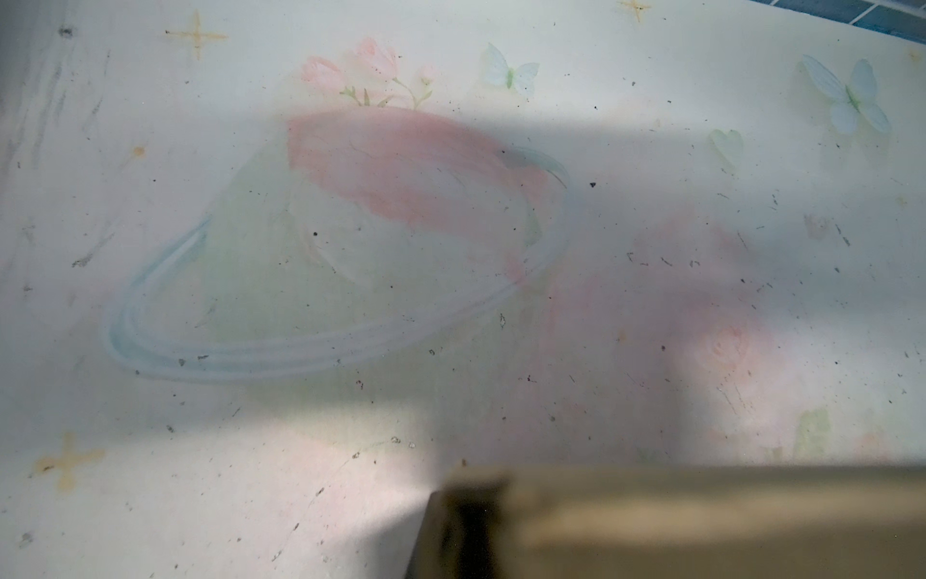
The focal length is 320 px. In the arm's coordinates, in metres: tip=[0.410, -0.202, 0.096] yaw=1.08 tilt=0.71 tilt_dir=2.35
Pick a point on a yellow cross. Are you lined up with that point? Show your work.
Yellow cross: pixel (197, 34)
Going straight down, the gripper lands at: (406, 451)
Gap right in the picture ≈ -0.128 m
Gap up in the picture ≈ 0.223 m
Picture right, in the arm's axes = (cos(yaw), sin(yaw)) = (cos(1.08), sin(1.08)) = (0.471, 0.882)
Picture up, in the arm's axes = (-sin(yaw), cos(yaw)) = (-0.882, 0.471)
Move = gap right · picture right + gap up · picture up = -0.128 · (0.471, 0.882) + 0.223 · (-0.882, 0.471) = (-0.257, -0.008) m
New position = tip + move = (0.410, -0.202) + (-0.257, -0.008) = (0.153, -0.210) m
Length of the move = √((-0.257)² + (-0.008)²) = 0.257 m
Lined up (within 0.02 m)? 0.257 ≥ 0.02, so no
